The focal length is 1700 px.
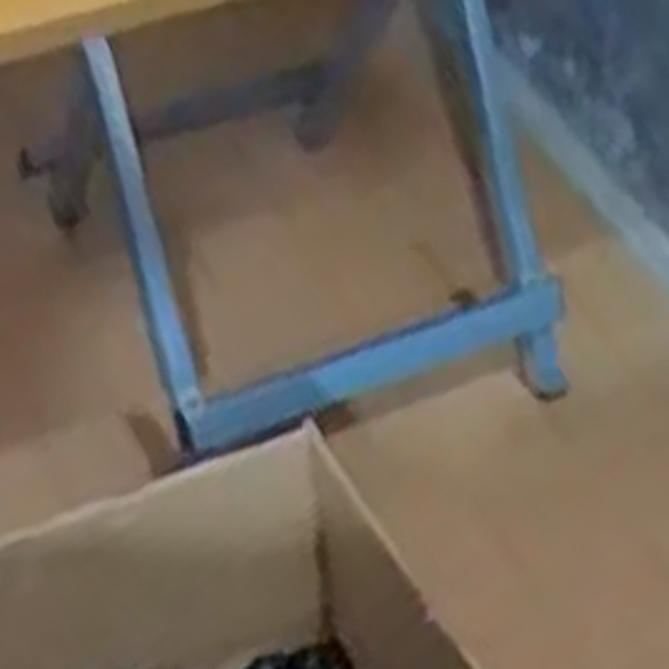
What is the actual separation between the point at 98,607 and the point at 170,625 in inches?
1.76

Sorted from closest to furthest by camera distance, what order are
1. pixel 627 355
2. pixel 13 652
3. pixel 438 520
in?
pixel 13 652 < pixel 438 520 < pixel 627 355

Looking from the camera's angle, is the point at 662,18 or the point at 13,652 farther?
the point at 662,18

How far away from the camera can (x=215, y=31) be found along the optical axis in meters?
1.358

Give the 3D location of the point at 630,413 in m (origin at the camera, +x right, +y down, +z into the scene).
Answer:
(0.214, 0.056, 1.256)

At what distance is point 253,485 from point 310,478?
0.102 ft

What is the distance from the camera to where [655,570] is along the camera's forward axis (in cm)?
110.1

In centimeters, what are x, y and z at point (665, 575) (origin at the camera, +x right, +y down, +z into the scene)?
(20.7, 15.0, 109.9)

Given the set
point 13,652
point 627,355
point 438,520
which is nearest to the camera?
point 13,652

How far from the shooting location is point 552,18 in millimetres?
1470

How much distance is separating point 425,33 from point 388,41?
0.033m

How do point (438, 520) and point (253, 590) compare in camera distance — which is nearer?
point (253, 590)

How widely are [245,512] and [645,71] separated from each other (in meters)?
0.641

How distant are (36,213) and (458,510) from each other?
495 millimetres

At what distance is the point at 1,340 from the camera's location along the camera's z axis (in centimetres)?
147.5

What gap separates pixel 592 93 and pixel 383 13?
191mm

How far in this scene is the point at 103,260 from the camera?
4.851 feet

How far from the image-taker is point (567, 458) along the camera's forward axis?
1.214 meters

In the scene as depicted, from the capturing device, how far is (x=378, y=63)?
145.9 cm

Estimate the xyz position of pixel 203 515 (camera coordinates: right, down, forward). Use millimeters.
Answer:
(-67, 92, 878)

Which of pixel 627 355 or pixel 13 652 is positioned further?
pixel 627 355

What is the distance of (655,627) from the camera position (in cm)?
105.5

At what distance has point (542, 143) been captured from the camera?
1.463 m
